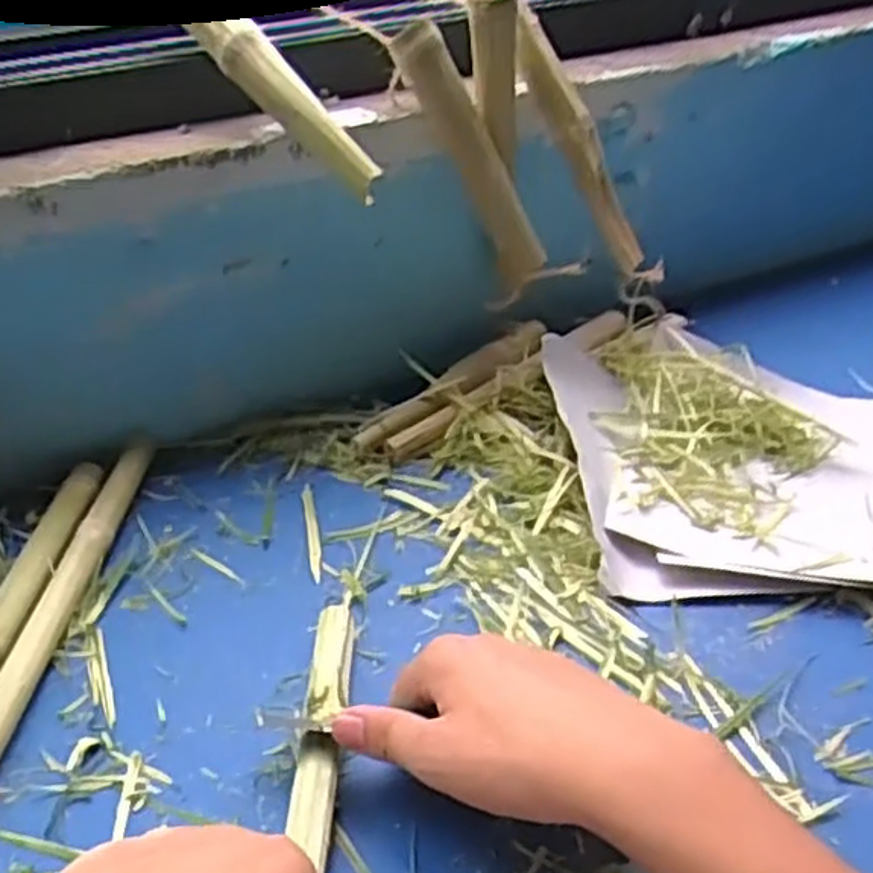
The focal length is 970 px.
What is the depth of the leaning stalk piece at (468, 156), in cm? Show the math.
Edges: (406, 26), (531, 279)
True size ~ 17.8 cm
Size in the image = sqrt((531 - 406)**2 + (279 - 26)**2) = 282 px
Distance = focal length * true size / size in the image = 970 * 17.8 / 282 = 61.2 cm
